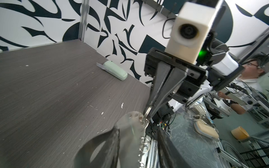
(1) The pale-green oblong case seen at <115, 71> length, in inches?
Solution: 7.0
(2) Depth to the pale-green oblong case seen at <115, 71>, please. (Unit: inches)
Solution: 24.6
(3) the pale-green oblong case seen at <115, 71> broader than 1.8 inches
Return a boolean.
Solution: True
